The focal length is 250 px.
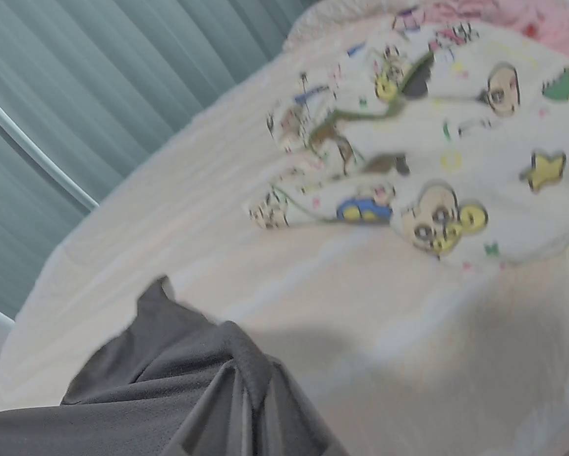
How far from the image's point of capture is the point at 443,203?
131 millimetres

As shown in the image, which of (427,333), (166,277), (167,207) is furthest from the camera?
(167,207)

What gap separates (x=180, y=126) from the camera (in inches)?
47.86

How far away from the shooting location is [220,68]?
1133mm

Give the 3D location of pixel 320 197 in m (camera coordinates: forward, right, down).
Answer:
(0.190, 0.027, -0.023)

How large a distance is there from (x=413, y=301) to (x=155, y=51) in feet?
4.599

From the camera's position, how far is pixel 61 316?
1.224 ft

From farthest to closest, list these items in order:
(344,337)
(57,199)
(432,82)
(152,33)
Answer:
(57,199)
(152,33)
(432,82)
(344,337)

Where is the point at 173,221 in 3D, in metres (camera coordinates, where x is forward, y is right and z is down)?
(0.357, -0.165, -0.010)

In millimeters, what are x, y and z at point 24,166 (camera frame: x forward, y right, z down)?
(961, -1453, -361)

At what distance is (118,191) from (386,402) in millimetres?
1062

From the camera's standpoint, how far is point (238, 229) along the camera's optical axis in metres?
0.254

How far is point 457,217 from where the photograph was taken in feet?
0.409

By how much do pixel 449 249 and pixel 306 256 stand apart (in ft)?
0.315

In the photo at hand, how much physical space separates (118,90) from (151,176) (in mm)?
762

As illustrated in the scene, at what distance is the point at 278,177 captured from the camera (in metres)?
0.269

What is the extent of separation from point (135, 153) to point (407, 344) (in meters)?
1.459

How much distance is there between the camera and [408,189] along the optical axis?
15.0cm

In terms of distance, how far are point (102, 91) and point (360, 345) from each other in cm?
146.0

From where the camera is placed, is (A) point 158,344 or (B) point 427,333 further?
(A) point 158,344

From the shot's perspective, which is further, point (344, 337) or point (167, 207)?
point (167, 207)

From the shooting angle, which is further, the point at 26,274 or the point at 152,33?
the point at 26,274

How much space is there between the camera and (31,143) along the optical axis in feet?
3.010
